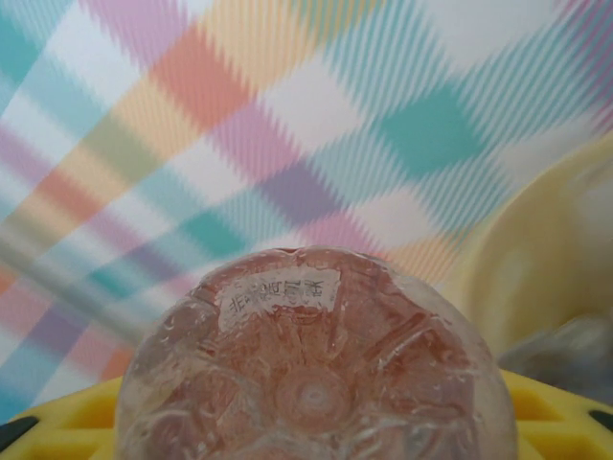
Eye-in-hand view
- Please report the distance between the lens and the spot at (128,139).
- Approximately 481 mm.
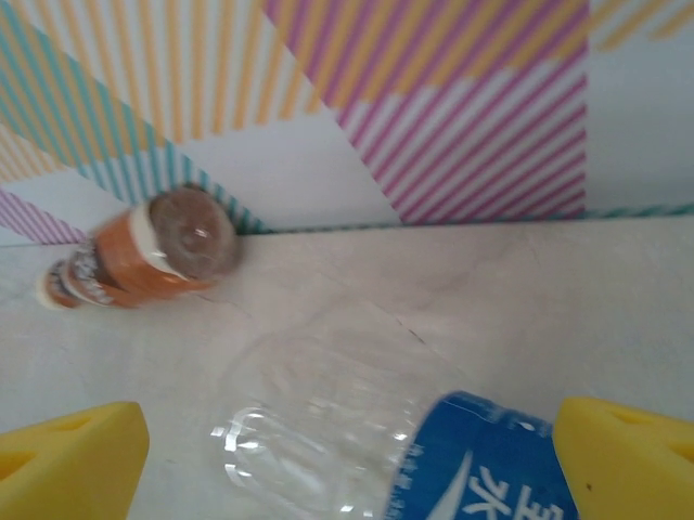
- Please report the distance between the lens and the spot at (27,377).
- Approximately 310 mm.
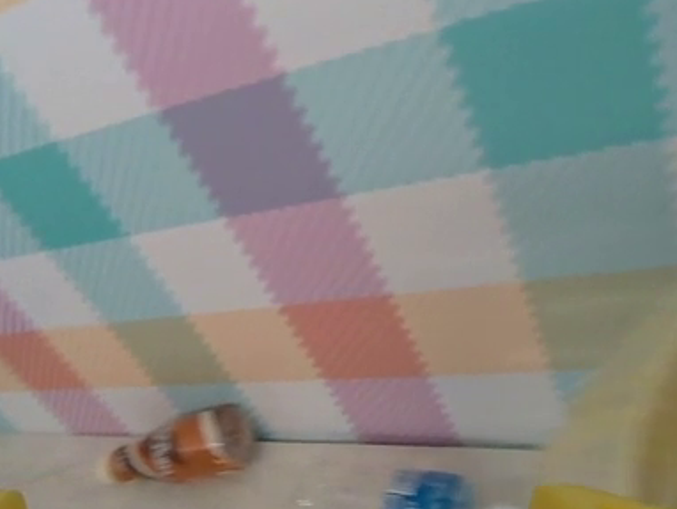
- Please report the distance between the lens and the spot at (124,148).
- Approximately 439 mm.
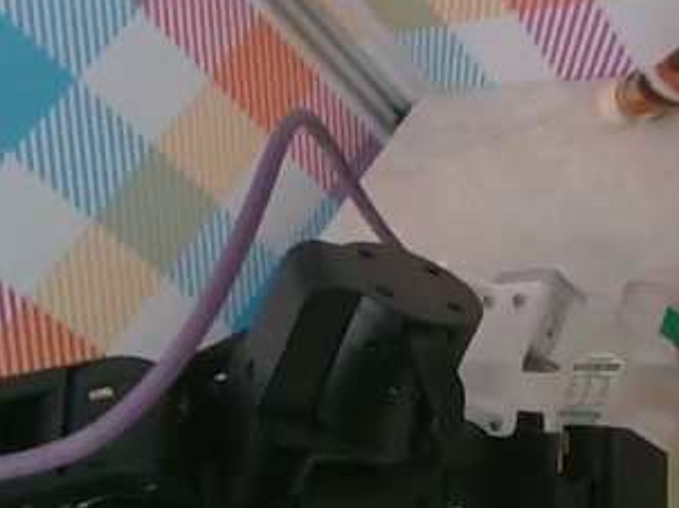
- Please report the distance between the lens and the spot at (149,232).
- Approximately 846 mm.
